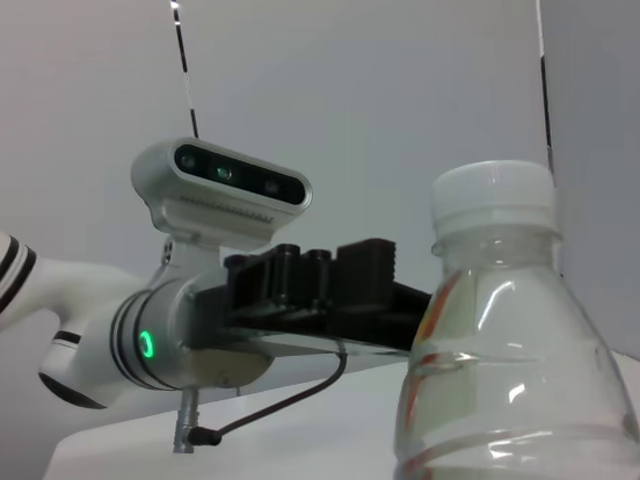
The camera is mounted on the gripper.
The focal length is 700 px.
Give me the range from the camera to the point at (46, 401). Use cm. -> 77.0 cm
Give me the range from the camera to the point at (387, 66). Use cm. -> 77.9 cm
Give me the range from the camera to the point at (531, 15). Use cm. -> 79.0 cm
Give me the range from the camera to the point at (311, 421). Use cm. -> 68.9 cm
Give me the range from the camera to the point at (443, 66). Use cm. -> 78.7 cm
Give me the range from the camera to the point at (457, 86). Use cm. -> 79.2 cm
